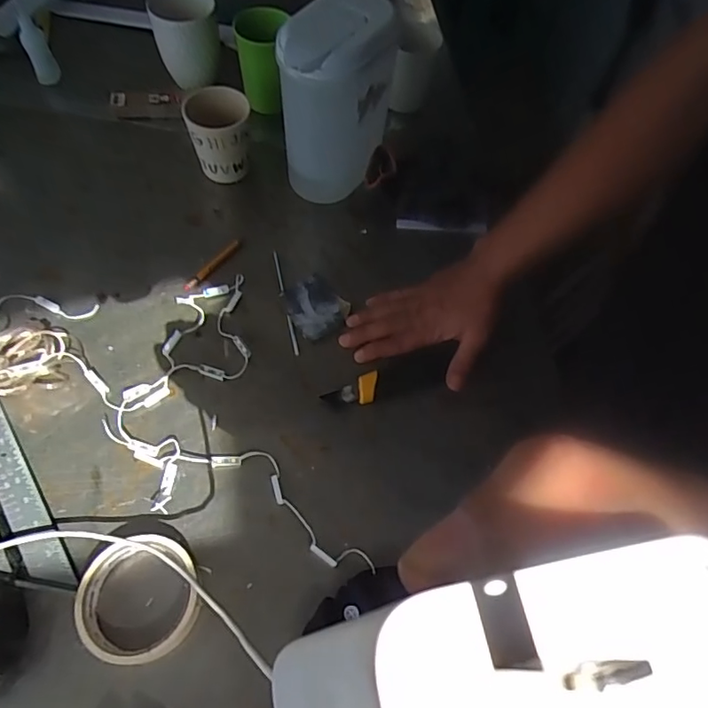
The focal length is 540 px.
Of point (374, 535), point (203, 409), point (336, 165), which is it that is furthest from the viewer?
point (336, 165)

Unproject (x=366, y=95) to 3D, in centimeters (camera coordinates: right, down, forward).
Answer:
(1.3, -27.1, 56.0)

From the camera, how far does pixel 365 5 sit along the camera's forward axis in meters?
0.57

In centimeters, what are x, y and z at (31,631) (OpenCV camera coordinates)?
(-25.5, 22.0, 42.4)

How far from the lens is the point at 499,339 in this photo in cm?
53.6

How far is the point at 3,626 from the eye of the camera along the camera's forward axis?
41.2cm

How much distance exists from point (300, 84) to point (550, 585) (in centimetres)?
54.8

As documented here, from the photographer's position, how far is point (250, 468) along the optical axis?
19.21 inches

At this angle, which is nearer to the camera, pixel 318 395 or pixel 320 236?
pixel 318 395

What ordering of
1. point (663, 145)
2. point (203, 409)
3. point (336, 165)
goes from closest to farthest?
point (663, 145) < point (203, 409) < point (336, 165)

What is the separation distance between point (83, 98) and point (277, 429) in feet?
1.93

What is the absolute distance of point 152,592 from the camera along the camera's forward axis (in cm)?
44.0

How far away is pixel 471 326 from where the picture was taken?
0.53m

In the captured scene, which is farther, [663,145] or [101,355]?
[101,355]

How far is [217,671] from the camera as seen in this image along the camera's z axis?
42.6cm

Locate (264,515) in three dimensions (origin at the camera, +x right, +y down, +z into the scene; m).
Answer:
(-0.078, 0.142, 0.469)

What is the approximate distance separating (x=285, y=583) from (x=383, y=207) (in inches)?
17.02

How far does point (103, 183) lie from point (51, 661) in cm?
52.0

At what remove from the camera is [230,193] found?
2.233 feet

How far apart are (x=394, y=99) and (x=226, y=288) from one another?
35.7 cm

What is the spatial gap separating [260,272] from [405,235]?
7.10 inches

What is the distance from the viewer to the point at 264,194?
0.69m

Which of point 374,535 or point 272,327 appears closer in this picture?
point 374,535
